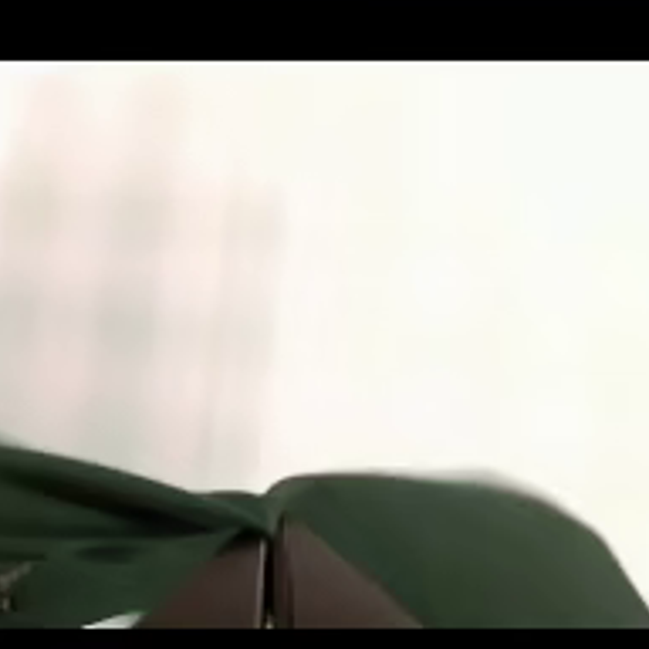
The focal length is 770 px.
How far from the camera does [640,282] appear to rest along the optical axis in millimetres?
511

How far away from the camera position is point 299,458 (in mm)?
476

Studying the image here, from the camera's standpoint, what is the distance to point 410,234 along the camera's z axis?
0.524 m

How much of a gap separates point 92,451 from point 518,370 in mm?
272

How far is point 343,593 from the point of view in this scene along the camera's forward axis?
5.59 inches

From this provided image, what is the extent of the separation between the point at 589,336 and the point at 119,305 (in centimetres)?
30.2

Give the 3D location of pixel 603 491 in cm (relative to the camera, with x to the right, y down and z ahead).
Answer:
(16.5, 10.0, 46.8)

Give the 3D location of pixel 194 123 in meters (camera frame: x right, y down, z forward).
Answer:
(-0.091, -0.140, 0.546)

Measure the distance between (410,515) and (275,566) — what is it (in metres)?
0.291

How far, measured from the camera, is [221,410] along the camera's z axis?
0.487 meters

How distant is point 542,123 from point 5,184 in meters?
0.369

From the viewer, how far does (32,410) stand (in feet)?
1.600

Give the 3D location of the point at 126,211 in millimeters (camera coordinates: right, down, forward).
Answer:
(-135, -78, 530)

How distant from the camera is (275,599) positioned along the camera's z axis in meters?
0.179

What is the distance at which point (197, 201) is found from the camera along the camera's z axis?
1.744 feet

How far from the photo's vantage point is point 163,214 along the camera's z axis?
20.83 inches

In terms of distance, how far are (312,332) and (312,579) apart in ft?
1.172

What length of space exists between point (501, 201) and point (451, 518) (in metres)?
0.213
